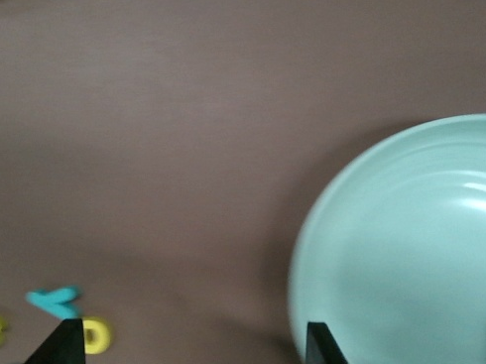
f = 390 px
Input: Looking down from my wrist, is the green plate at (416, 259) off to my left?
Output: nope
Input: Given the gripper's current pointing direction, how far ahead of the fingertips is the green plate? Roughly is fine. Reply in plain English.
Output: Along where the gripper points, the separation between its tips and the green plate is 7 centimeters.
